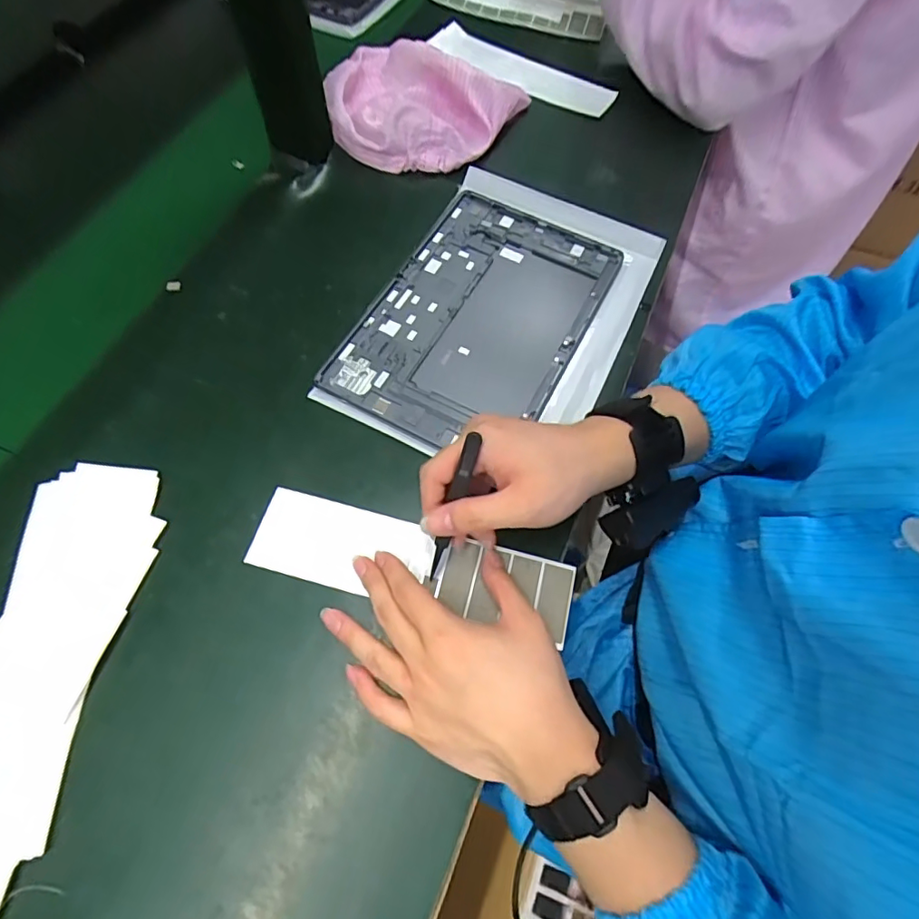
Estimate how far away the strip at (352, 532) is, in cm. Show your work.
Endpoints: (259, 523), (570, 610)
Physical size: about 22.2 cm
Size in pixels = sqrt((570 - 259)^2 + (610 - 523)^2) = 323 px
Focal length: about 530 px
Depth = focal length * physical size / size in pixels = 530 * 22.2 / 323 = 36.4 cm
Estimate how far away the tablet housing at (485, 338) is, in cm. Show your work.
Endpoints: (528, 215), (404, 444)
Physical size: about 22.2 cm
Size in pixels = sqrt((528 - 404)^2 + (444 - 215)^2) = 260 px
Depth = focal length * physical size / size in pixels = 530 * 22.2 / 260 = 45.3 cm
